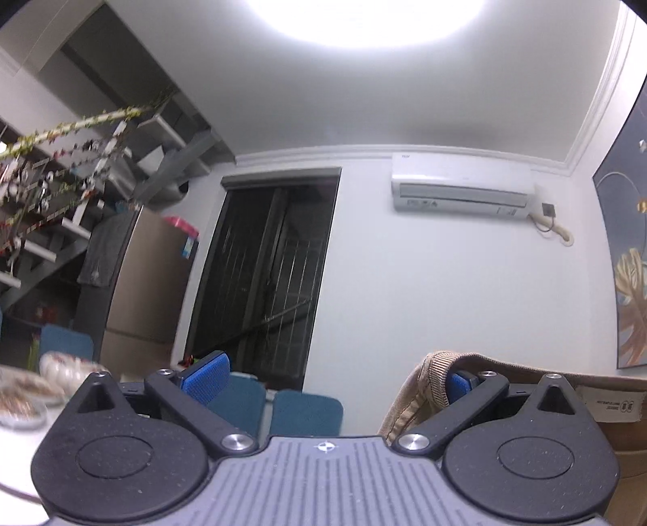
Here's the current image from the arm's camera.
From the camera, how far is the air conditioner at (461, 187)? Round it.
It's about 5ft away.

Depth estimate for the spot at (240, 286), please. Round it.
7ft.

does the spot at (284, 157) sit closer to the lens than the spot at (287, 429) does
no

